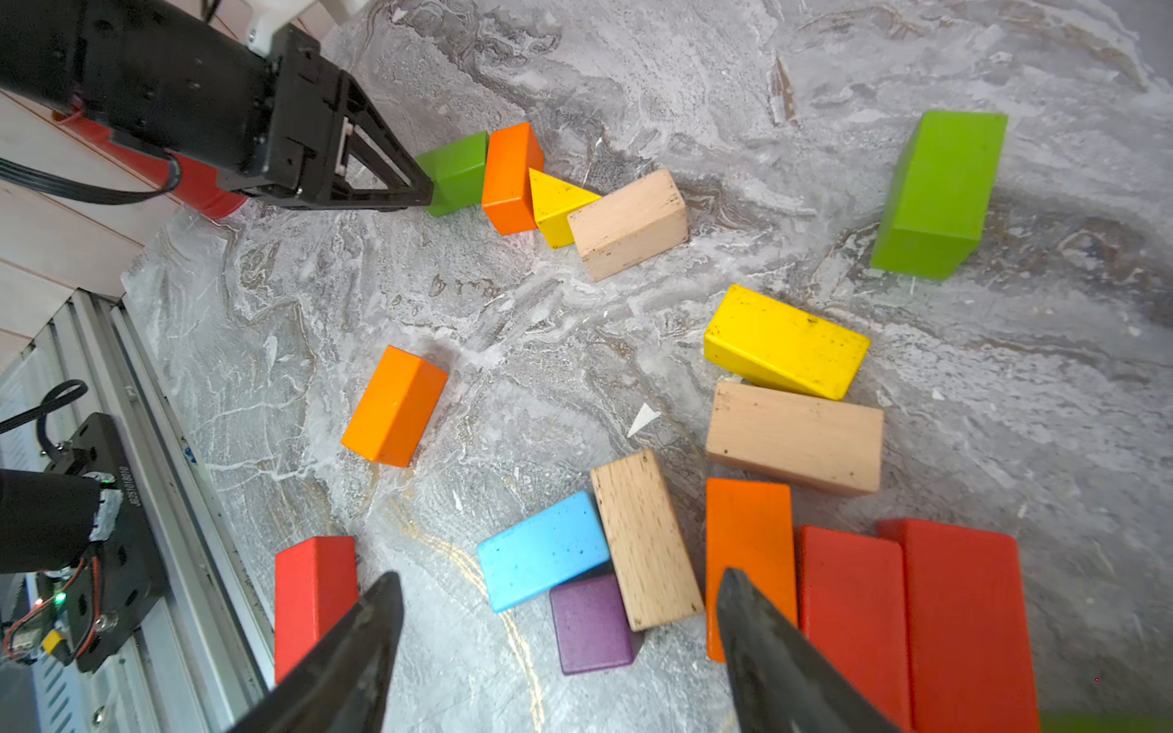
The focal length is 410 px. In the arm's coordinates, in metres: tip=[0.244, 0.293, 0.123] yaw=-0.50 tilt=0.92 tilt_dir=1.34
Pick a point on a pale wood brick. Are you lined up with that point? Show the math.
Pale wood brick: pixel (644, 540)
Where the gripper would land, going straight down: (630, 579)
Offset right in the picture ≈ 0.006 m
Offset up in the picture ≈ 0.014 m
Picture right, in the arm's axes = (cos(yaw), sin(yaw)) = (cos(-0.50), sin(-0.50)) = (0.878, -0.479)
Picture up, in the arm's axes = (-sin(yaw), cos(yaw)) = (0.479, 0.878)
Move = offset right × picture right + offset up × picture up = 0.006 × (0.878, -0.479) + 0.014 × (0.479, 0.878) = (0.012, 0.009) m
Target = tip + move = (0.244, 0.293) + (0.012, 0.009) = (0.256, 0.302) m
Distance to move = √(0.012² + 0.009²) = 0.015 m
Lined up (within 0.02 m)? 0.015 < 0.02, so yes
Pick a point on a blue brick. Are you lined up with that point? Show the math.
Blue brick: pixel (544, 550)
Where the gripper would land, going straight down: (630, 579)
Offset right in the picture ≈ -0.037 m
Offset up in the picture ≈ 0.011 m
Picture right, in the arm's axes = (cos(yaw), sin(yaw)) = (cos(-0.50), sin(-0.50)) = (0.878, -0.479)
Picture up, in the arm's axes = (-sin(yaw), cos(yaw)) = (0.479, 0.878)
Move = offset right × picture right + offset up × picture up = -0.037 × (0.878, -0.479) + 0.011 × (0.479, 0.878) = (-0.027, 0.027) m
Target = tip + move = (0.244, 0.293) + (-0.027, 0.027) = (0.217, 0.320) m
Distance to move = √((-0.027)² + 0.027²) = 0.038 m
Lined up (within 0.02 m)? 0.038 ≥ 0.02, so no
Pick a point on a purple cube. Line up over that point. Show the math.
Purple cube: pixel (591, 625)
Where the gripper would land, going straight down: (630, 579)
Offset right in the picture ≈ -0.017 m
Offset up in the picture ≈ -0.015 m
Picture right, in the arm's axes = (cos(yaw), sin(yaw)) = (cos(-0.50), sin(-0.50)) = (0.878, -0.479)
Picture up, in the arm's axes = (-sin(yaw), cos(yaw)) = (0.479, 0.878)
Move = offset right × picture right + offset up × picture up = -0.017 × (0.878, -0.479) + (-0.015) × (0.479, 0.878) = (-0.022, -0.005) m
Target = tip + move = (0.244, 0.293) + (-0.022, -0.005) = (0.222, 0.288) m
Distance to move = √((-0.022)² + (-0.005)²) = 0.023 m
Lined up before moving (within 0.02 m)? 0.023 ≥ 0.02, so no
